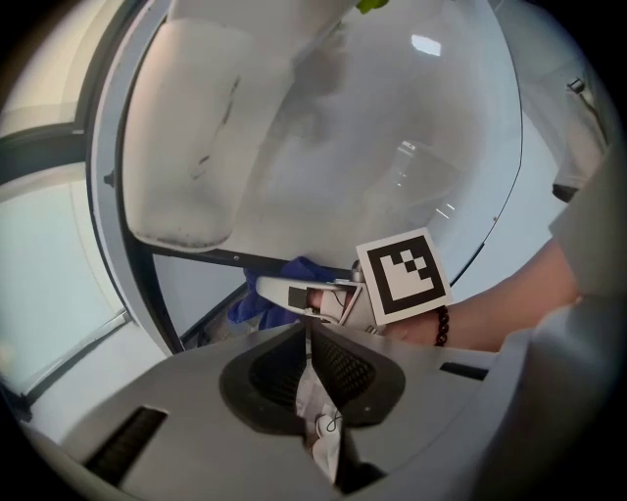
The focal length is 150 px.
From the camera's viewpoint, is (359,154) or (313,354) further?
(359,154)

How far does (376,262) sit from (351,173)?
10.4cm

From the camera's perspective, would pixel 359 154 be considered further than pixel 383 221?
No

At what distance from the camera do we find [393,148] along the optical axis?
146 millimetres

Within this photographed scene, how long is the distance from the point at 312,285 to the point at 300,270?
0.040 metres

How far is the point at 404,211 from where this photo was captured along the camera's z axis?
208 millimetres

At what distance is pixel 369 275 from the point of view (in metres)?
0.106

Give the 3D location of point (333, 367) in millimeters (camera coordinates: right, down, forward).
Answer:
(12, 73, 77)

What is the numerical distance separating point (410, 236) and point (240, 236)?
0.159 meters

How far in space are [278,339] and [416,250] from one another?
0.382 feet

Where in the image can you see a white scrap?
(322, 422)

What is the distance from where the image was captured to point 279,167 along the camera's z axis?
122 mm

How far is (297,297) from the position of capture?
0.456 ft

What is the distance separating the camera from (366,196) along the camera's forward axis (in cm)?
17.3

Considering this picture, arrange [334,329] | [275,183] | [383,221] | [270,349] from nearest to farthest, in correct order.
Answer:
[270,349] < [334,329] < [275,183] < [383,221]

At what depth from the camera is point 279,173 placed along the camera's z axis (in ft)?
0.411

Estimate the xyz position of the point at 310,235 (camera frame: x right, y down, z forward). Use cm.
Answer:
(-0.5, -1.7, 17.4)

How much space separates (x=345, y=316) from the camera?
0.113 m
